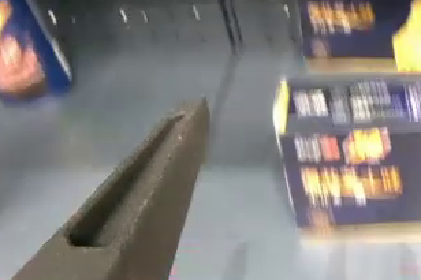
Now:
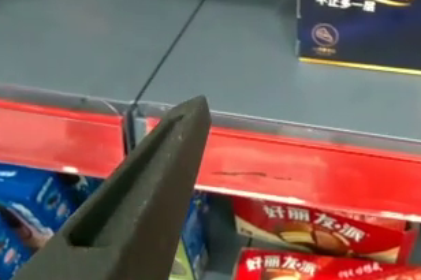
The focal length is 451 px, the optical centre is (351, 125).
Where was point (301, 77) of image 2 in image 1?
[302, 254]
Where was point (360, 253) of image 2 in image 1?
out of view
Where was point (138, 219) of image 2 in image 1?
on the gripper
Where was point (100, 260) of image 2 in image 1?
on the gripper
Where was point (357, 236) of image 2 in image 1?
out of view
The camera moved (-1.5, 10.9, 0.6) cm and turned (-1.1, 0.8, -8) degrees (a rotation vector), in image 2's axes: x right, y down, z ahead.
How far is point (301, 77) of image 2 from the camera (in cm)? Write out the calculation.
Match in image 1: (302, 254)
Lens distortion: small
Corrected for the turn = (302, 254) rotated by (1.1, -0.8, 8) degrees = (279, 236)
Shift in y = 236 - 77 = 159 px
Pixels from centre = 236 - 125 = 111 px
Depth = (focal length · move down - pixels from centre · move ahead) / shift = (451 · 10.9 - 111 · 0.6) / 159 = (4915.9 - 66.6) / 159 = 4849.3 / 159 = 30.5 cm
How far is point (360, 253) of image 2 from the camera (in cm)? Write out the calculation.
Match in image 1: out of view, so can't triangulate
Depth ≈ 62.6 cm
